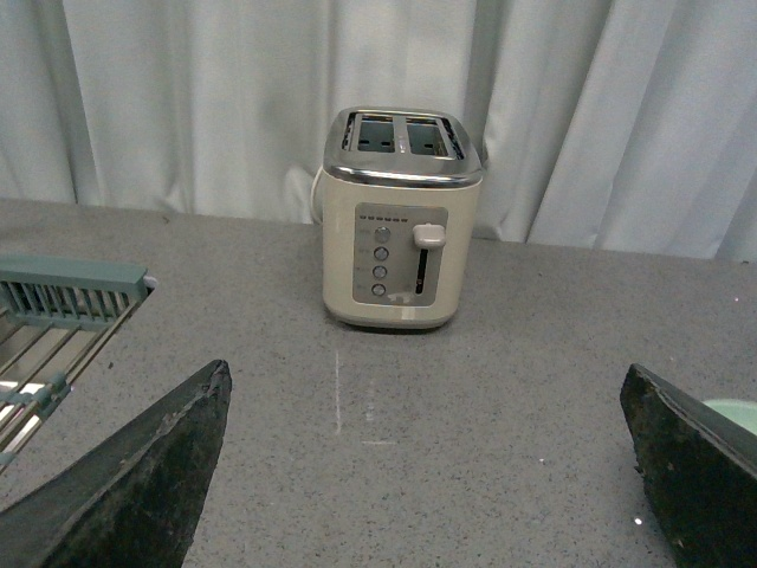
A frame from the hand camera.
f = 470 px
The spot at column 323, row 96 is 196 millimetres above the work surface.
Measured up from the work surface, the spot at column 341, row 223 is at 132 millimetres.
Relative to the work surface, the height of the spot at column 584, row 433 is 0 millimetres.
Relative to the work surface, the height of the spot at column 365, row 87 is 212 millimetres.
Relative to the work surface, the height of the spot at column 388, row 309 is 41 millimetres.
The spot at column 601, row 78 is 245 millimetres above the work surface.
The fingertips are 249 millimetres off the work surface.
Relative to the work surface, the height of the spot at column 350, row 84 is 214 millimetres.
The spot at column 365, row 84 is 215 millimetres above the work surface.
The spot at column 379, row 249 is 110 millimetres above the work surface.
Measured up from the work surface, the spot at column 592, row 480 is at 0 millimetres.
